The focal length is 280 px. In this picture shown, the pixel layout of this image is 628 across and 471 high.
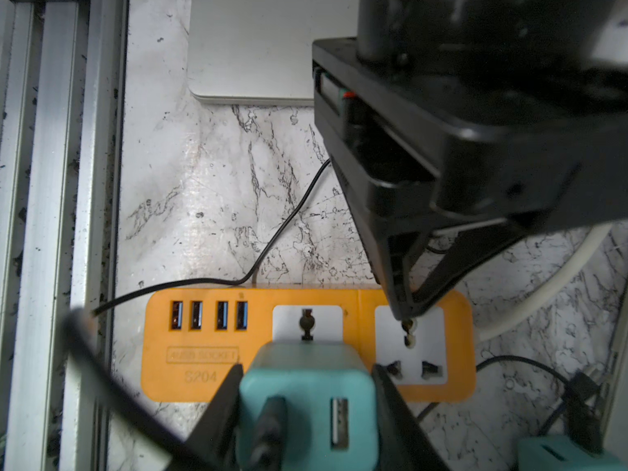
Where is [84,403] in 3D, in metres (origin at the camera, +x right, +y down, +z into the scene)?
(-0.130, 0.089, 0.156)

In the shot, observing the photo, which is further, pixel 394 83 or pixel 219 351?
pixel 219 351

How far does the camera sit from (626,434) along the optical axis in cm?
15.6

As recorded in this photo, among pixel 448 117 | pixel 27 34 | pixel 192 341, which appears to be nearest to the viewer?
pixel 448 117

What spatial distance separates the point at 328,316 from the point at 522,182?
10.0 centimetres

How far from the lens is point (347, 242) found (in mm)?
170

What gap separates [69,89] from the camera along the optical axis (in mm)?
173

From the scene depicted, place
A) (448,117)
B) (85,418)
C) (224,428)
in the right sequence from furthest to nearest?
(85,418), (224,428), (448,117)

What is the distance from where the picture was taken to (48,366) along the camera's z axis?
155mm

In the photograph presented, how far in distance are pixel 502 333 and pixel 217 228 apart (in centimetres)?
18.2

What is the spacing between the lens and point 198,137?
173 mm

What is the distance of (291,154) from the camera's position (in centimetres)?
17.4

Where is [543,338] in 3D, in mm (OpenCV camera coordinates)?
(138, 58, 171)

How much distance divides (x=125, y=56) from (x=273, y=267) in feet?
0.55

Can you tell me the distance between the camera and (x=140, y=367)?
0.16 metres

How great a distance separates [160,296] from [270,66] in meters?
0.14

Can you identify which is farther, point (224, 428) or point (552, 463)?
point (552, 463)

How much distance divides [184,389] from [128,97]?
169 mm

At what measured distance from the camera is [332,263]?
168 mm

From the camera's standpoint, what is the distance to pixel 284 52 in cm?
16.7

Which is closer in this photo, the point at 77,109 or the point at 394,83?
the point at 394,83

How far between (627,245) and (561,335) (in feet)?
0.23

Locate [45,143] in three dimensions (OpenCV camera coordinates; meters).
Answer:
(-0.171, -0.055, 0.170)
